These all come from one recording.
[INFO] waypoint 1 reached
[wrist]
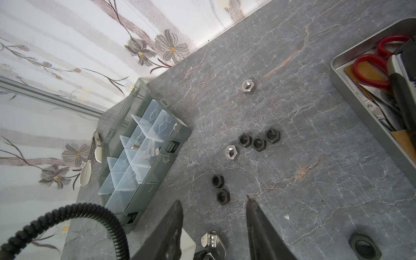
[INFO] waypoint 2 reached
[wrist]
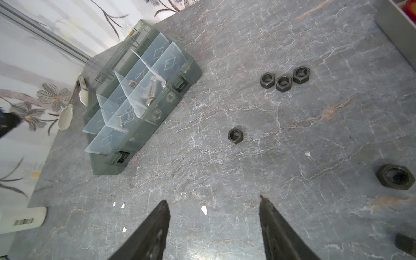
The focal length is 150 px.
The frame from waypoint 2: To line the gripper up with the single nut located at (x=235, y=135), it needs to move 3.8 cm to the right.
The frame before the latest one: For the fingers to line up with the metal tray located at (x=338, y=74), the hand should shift 15.9 cm to the right.
